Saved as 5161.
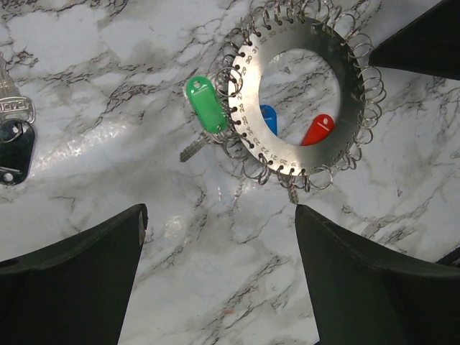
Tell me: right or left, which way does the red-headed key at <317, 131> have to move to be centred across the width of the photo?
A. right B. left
B
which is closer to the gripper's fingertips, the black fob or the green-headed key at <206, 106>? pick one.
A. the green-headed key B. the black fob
A
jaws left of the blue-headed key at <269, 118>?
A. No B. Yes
B
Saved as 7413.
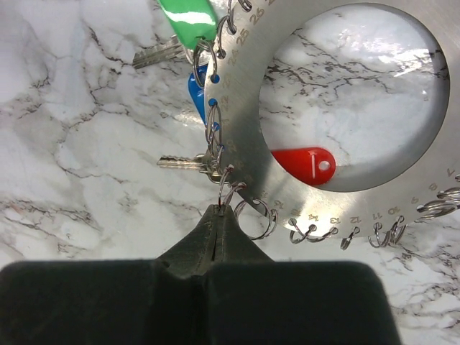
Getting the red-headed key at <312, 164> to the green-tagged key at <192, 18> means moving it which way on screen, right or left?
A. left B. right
A
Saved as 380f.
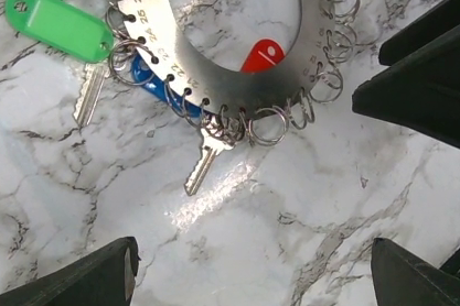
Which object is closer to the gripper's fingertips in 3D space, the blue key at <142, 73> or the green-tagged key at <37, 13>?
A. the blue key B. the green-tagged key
A
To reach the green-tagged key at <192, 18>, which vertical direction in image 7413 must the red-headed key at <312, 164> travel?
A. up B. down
A
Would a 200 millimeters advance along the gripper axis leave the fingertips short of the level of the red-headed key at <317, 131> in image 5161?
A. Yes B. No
B
